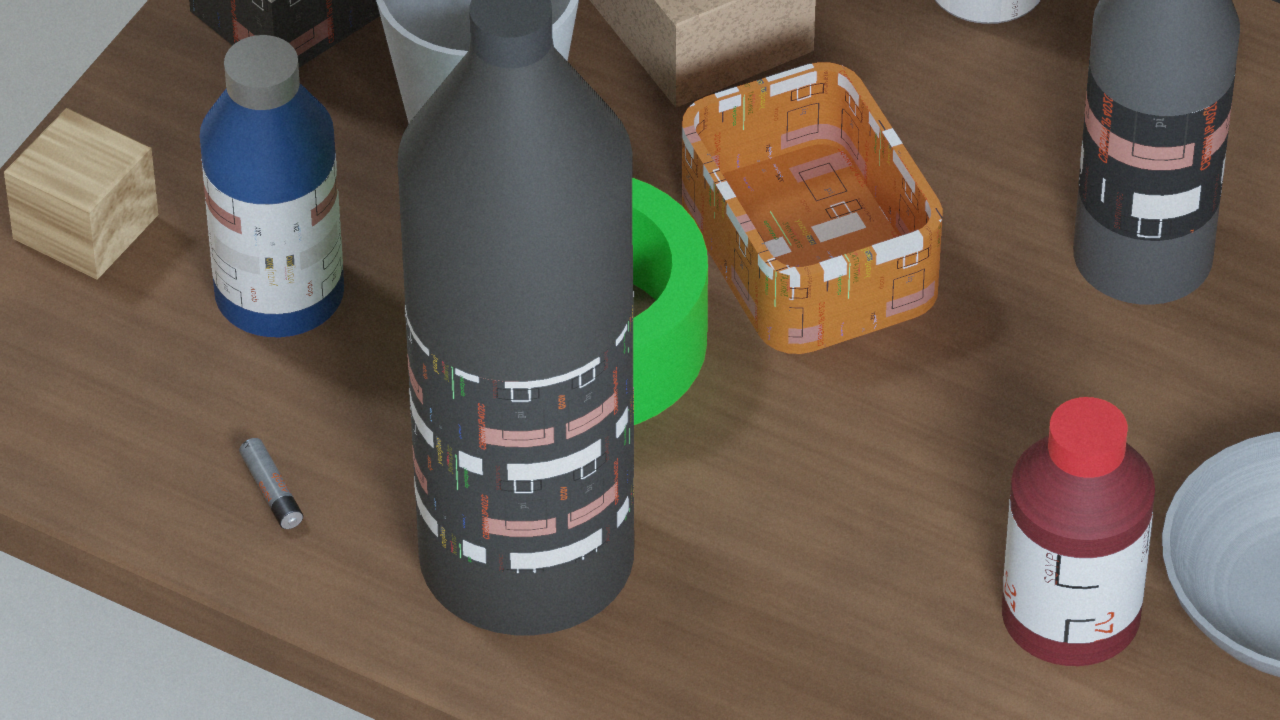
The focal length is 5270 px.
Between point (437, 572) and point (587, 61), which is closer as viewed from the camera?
point (437, 572)

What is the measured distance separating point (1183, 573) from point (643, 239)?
276mm

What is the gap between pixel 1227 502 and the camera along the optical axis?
2142mm

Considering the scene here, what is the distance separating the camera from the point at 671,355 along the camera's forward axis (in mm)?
2175

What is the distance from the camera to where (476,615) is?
2115 millimetres

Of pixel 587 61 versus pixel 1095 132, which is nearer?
pixel 1095 132

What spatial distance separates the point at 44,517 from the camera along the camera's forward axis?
215.9 cm

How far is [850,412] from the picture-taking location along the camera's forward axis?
7.204ft

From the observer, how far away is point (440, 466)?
6.756 ft

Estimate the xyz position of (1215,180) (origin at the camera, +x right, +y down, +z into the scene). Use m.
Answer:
(0.240, -0.075, 2.196)

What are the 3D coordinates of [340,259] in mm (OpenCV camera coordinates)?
(-126, -42, 2222)

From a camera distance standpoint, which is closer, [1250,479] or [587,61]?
[1250,479]

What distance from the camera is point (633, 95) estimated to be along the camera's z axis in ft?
7.604

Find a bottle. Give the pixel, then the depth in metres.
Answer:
(271, 195), 2.159 metres

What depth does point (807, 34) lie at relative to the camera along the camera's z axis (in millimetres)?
2324

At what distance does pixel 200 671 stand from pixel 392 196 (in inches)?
33.99

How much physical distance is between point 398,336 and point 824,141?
21.2 centimetres

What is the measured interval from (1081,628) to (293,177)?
1.216ft
